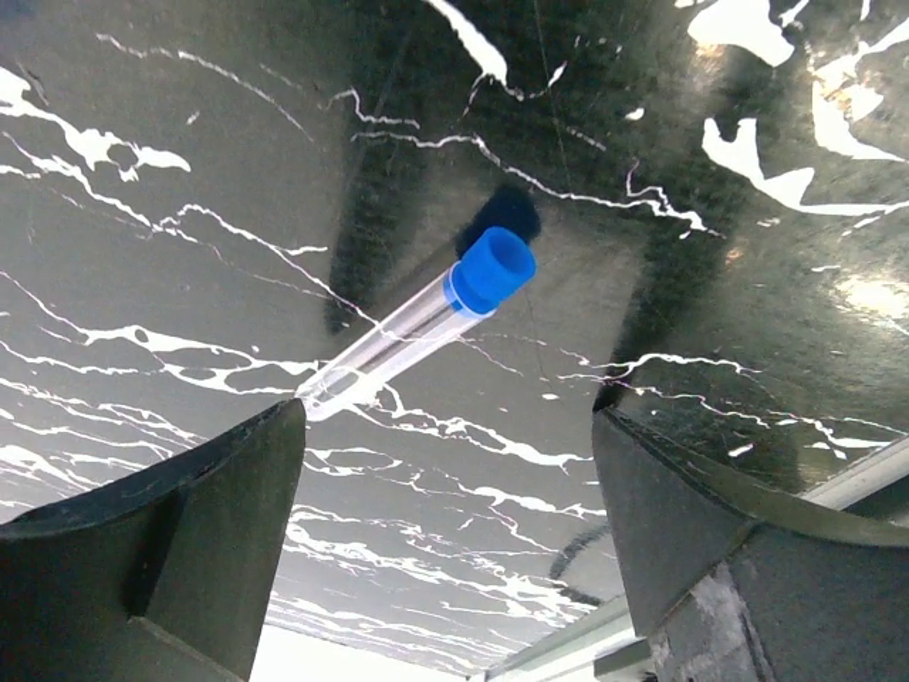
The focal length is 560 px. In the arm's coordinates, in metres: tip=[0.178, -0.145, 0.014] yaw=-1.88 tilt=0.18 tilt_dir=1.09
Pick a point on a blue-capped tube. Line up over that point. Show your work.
Blue-capped tube: at (497, 266)
Spot straight below the gripper: (455, 393)
Offset right in the picture ≈ 0.010 m
Offset up in the picture ≈ 0.058 m
Picture right, in the arm's axes = (cos(yaw), sin(yaw)) = (cos(-1.88), sin(-1.88)) = (-0.304, -0.953)
Picture up, in the arm's axes = (-sin(yaw), cos(yaw)) = (0.953, -0.304)
Move = offset right × picture right + offset up × picture up = 0.010 × (-0.304, -0.953) + 0.058 × (0.953, -0.304) = (0.052, -0.027) m
New position = tip + move = (0.178, -0.145) + (0.052, -0.027) = (0.230, -0.172) m
Length of the move = √(0.052² + (-0.027)²) = 0.059 m
Lined up before moving (within 0.02 m)? 0.059 ≥ 0.02, so no
